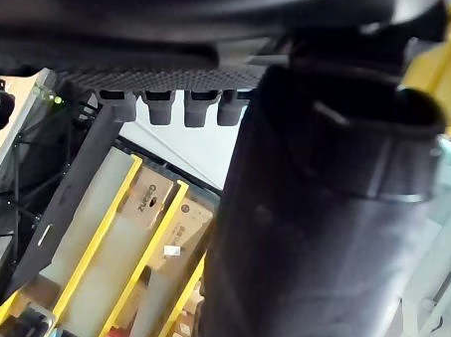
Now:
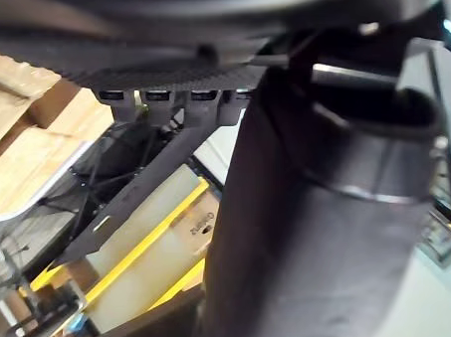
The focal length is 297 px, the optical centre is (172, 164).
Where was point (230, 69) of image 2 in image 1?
on the gripper
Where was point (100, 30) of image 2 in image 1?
on the gripper
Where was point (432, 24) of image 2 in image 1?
on the gripper
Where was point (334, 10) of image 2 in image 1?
on the gripper
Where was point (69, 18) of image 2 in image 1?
on the gripper
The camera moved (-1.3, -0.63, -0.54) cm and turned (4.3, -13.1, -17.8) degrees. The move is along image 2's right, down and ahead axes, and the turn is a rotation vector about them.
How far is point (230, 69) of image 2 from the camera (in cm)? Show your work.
In image 1: it moves with the camera, so can't triangulate
Estimated depth: about 6.1 cm
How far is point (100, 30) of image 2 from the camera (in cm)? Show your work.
In image 1: it moves with the camera, so can't triangulate
Estimated depth: about 5.0 cm
